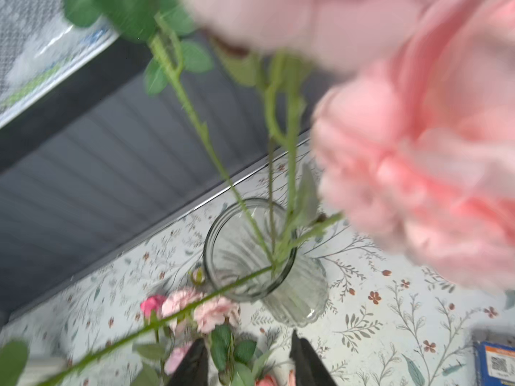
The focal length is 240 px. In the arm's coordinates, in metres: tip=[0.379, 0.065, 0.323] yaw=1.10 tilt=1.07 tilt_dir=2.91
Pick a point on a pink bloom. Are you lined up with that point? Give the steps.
Pink bloom: pixel (217, 310)
Spot straight below the gripper: (344, 371)
Error right in the picture ≈ -0.179 m
Error up in the picture ≈ 0.078 m
Picture right, in the arm's axes = (cos(yaw), sin(yaw)) = (cos(1.10), sin(1.10)) = (0.454, 0.891)
Picture up, in the arm's axes = (-sin(yaw), cos(yaw)) = (-0.891, 0.454)
Move = error right · picture right + error up · picture up = -0.179 · (0.454, 0.891) + 0.078 · (-0.891, 0.454) = (-0.151, -0.124) m
New position = tip + move = (0.379, 0.065) + (-0.151, -0.124) = (0.228, -0.059) m
Distance to move = √((-0.151)² + (-0.124)²) = 0.195 m
Lined up (within 0.02 m)? 0.195 ≥ 0.02, so no
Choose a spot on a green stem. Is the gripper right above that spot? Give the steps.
Green stem: pixel (156, 46)
Spot straight below the gripper: (344, 371)
Error right in the picture ≈ -0.068 m
Error up in the picture ≈ 0.196 m
Picture right, in the arm's axes = (cos(yaw), sin(yaw)) = (cos(1.10), sin(1.10)) = (0.454, 0.891)
Picture up, in the arm's axes = (-sin(yaw), cos(yaw)) = (-0.891, 0.454)
Move = error right · picture right + error up · picture up = -0.068 · (0.454, 0.891) + 0.196 · (-0.891, 0.454) = (-0.206, 0.028) m
New position = tip + move = (0.379, 0.065) + (-0.206, 0.028) = (0.173, 0.093) m
Distance to move = √((-0.206)² + 0.028²) = 0.208 m
Lined up (within 0.02 m)? 0.208 ≥ 0.02, so no
